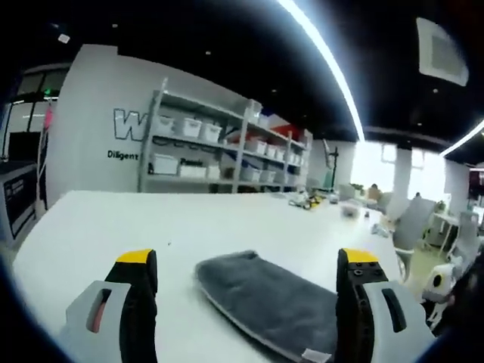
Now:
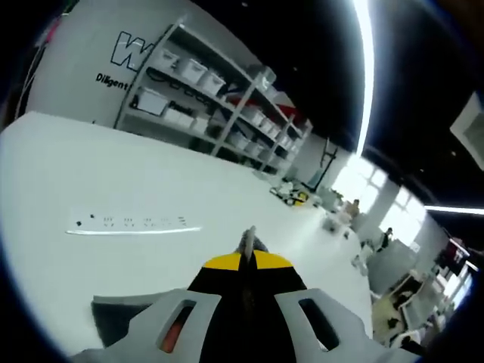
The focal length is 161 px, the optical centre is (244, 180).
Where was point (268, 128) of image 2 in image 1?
[272, 153]
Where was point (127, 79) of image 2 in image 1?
[135, 150]
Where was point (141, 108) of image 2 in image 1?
[158, 172]
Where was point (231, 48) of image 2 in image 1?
[213, 94]
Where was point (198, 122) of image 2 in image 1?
[211, 169]
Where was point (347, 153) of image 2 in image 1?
[352, 143]
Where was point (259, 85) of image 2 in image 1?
[250, 118]
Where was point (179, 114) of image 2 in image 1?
[192, 168]
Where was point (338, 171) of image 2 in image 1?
[351, 164]
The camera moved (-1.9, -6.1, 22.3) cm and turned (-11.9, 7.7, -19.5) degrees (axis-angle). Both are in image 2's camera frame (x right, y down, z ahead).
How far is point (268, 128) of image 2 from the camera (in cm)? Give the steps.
Same point in image 1: (272, 153)
Lens distortion: small
With the camera's turn undone = (272, 153) rotated by (11.9, -7.7, 19.5) degrees = (265, 126)
Disparity in x = 265 − 268 = -3 px, too small to triangulate
Depth ≈ 361.3 cm
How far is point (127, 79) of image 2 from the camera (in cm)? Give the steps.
Same point in image 1: (135, 150)
Lens distortion: too large to triangulate
Depth ≈ 144.5 cm
